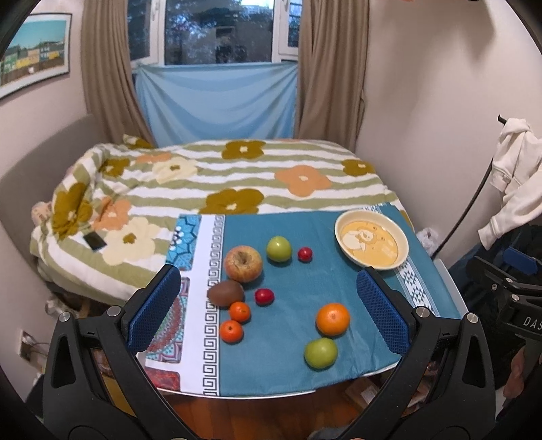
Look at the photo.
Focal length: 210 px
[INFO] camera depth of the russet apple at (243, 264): 35.7 cm
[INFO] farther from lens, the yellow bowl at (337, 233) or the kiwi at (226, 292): the yellow bowl
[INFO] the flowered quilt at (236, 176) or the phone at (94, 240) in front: the phone
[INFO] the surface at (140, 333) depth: 6.1 cm
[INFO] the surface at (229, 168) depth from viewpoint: 111.6 cm
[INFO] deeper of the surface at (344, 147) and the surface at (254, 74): the surface at (344, 147)
